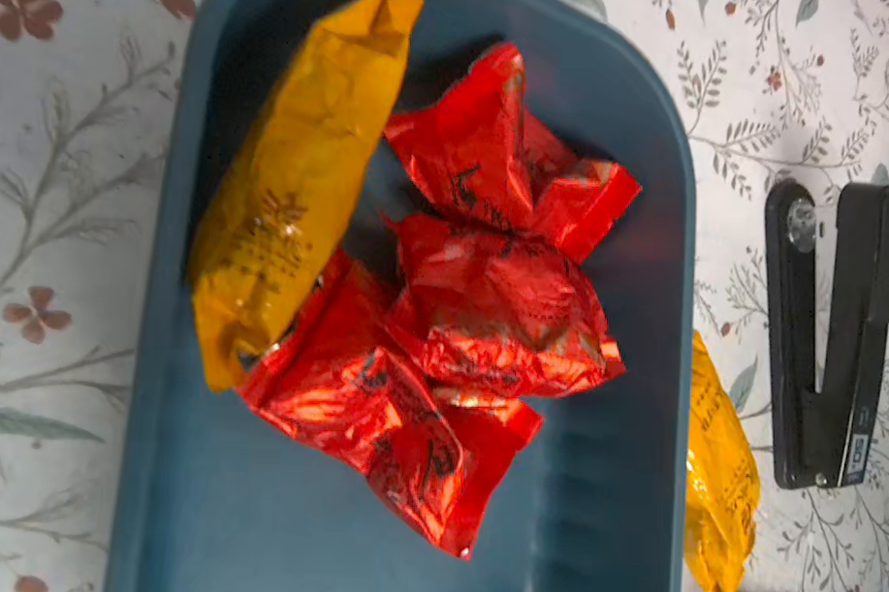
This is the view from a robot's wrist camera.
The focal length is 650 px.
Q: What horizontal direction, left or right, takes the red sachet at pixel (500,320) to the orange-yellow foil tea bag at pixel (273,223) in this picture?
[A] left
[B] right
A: [A]
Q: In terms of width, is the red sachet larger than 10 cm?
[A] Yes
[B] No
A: [B]
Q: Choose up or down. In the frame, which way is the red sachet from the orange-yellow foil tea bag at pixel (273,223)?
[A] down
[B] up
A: [A]
